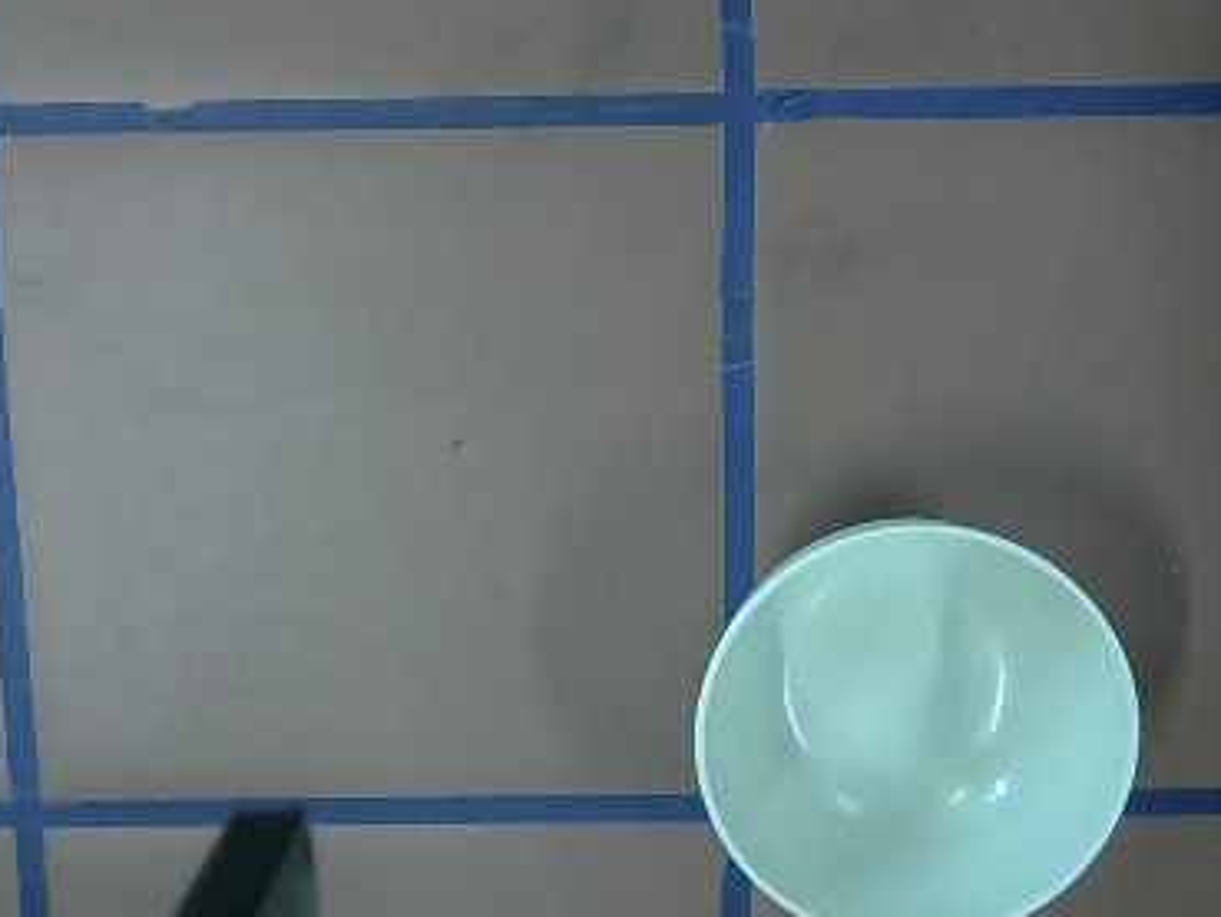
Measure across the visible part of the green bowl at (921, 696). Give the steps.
Physical size ≈ 13.2 cm
Edge pixels: (708, 666), (1123, 804)
Size in pixels = sqrt((1123 - 708)^2 + (804 - 666)^2) = 437 px
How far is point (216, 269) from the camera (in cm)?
50.1
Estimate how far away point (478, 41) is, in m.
0.49
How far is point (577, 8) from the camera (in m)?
0.49
